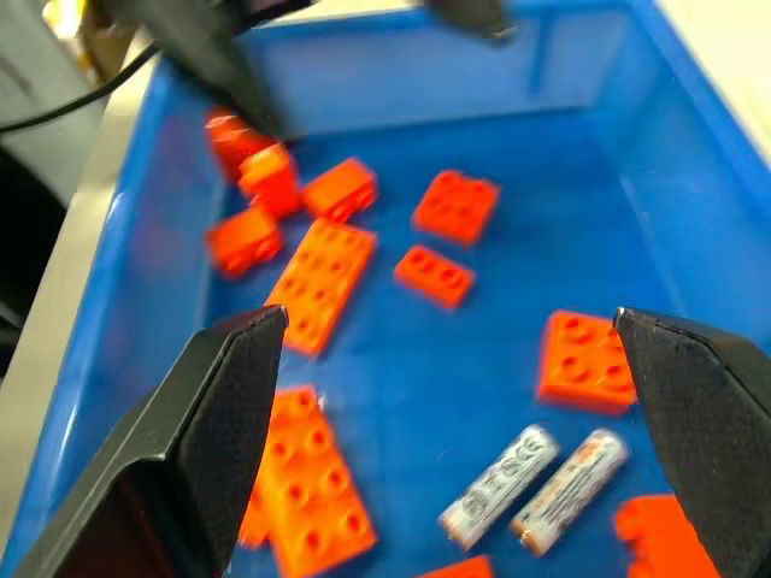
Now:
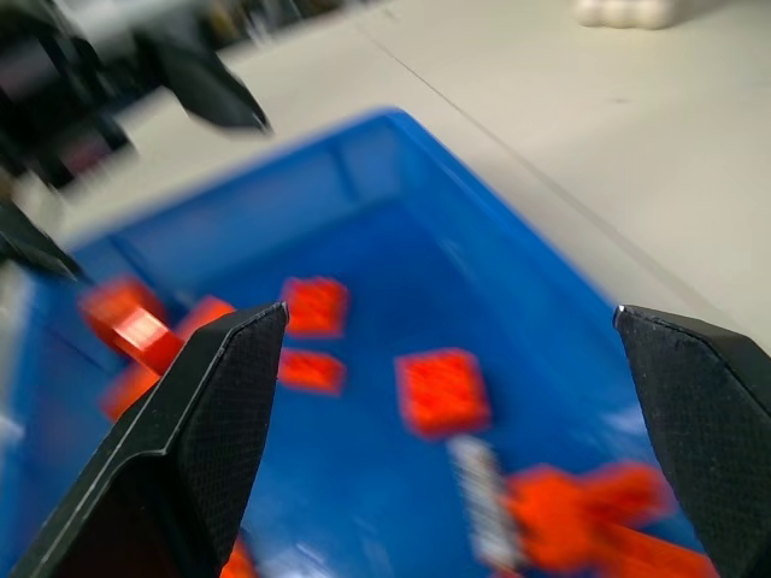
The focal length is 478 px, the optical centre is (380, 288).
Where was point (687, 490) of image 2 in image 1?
on the gripper
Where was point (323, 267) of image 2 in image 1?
[478, 163]
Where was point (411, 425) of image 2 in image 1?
[533, 381]
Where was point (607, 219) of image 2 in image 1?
out of view
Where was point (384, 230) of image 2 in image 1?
[562, 144]
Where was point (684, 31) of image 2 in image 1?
out of view
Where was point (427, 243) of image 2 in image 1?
[610, 178]
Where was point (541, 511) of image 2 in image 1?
[671, 545]
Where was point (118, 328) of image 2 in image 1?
[242, 152]
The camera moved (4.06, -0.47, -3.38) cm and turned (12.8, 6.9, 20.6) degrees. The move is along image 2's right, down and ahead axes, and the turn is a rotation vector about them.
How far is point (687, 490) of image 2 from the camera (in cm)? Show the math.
Same point in image 1: it moves with the camera, so can't triangulate
Depth by eye ≈ 7.6 cm
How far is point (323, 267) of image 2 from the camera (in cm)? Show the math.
Same point in image 1: (478, 163)
Lens distortion: small
Without the rotation = (478, 163) rotated by (-12.8, -6.9, -20.6) degrees = (389, 256)
Shift in x = 389 - 323 = 66 px
Pixels from centre = 389 - 380 = 9 px
Depth = (focal length * move right - pixels from centre * move ahead) / shift = (478 * 4.06 - 9 * (-3.38)) / 66 = (1940.68 - (-30.42)) / 66 = 1971.1 / 66 = 29.9 cm
